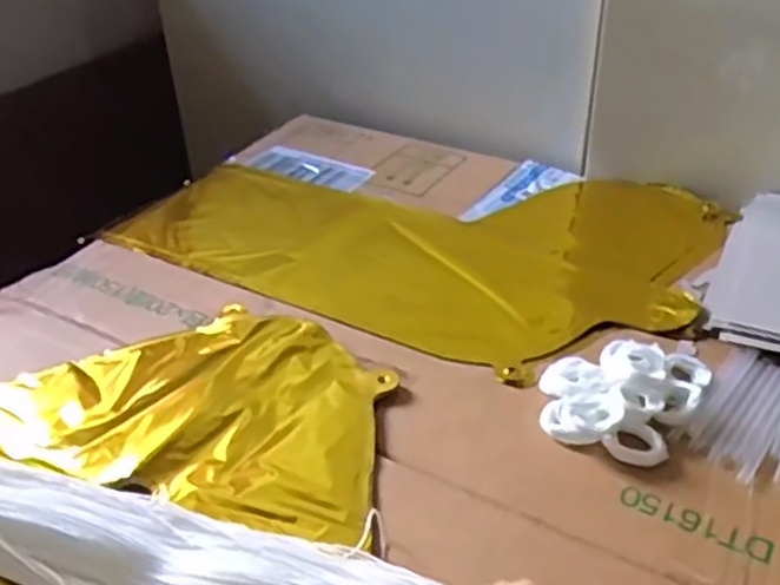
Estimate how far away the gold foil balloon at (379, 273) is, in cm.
56.0
